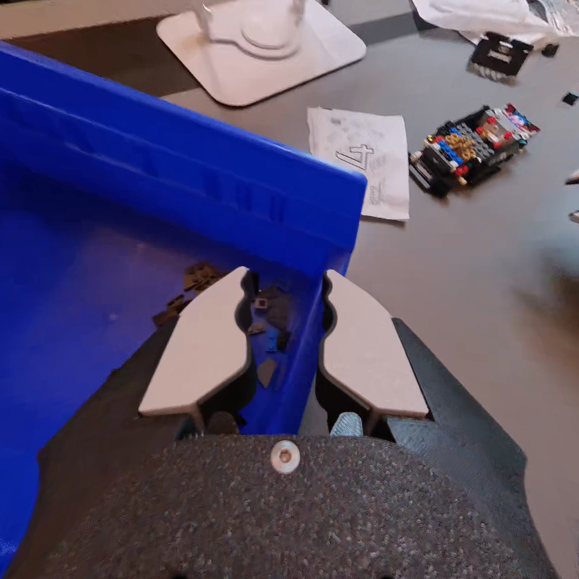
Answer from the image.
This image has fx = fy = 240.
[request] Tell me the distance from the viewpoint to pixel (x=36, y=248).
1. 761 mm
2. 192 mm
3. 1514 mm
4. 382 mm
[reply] 2. 192 mm
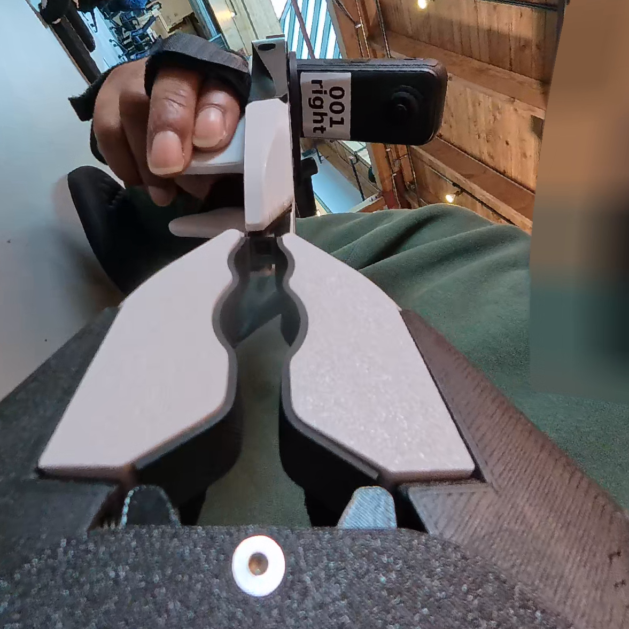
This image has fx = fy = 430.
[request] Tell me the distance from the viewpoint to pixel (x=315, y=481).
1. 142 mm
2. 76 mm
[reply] 2. 76 mm
